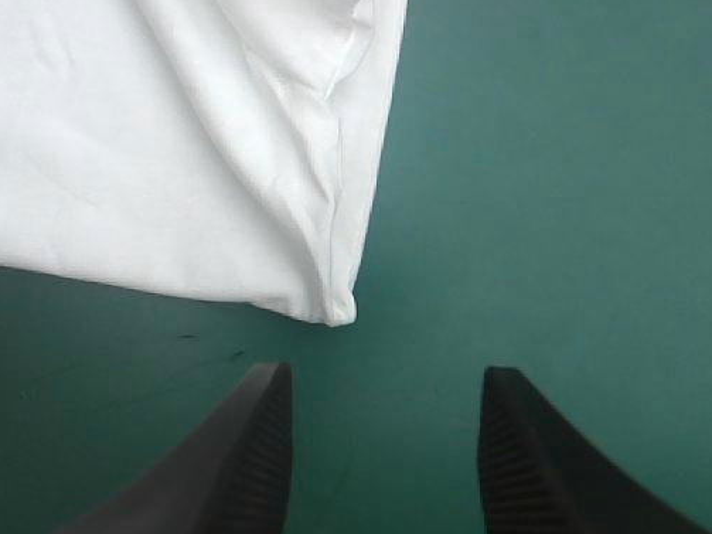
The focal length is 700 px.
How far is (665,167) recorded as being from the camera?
27.2cm

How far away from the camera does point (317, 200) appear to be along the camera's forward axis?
0.24 metres

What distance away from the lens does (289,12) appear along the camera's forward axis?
24.9 centimetres

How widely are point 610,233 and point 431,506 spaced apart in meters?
0.13

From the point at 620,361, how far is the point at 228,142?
0.17 m

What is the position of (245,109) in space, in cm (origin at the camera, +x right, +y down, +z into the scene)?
(-3.9, -5.6, 24.7)

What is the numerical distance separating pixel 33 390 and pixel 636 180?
0.24 metres

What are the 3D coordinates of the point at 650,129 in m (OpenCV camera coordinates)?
(0.116, -0.054, 0.270)

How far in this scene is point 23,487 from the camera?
0.26m

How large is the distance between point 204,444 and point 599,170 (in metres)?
0.22

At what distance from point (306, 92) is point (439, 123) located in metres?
0.05

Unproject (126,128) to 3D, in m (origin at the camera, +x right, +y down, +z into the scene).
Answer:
(-0.081, -0.049, 0.248)

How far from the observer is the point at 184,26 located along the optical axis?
0.24 m

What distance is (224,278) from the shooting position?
25.4cm

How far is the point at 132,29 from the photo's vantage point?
24.4 cm

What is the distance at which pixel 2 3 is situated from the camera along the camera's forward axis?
24.1 cm

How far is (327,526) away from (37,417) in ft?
0.37

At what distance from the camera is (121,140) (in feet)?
0.81
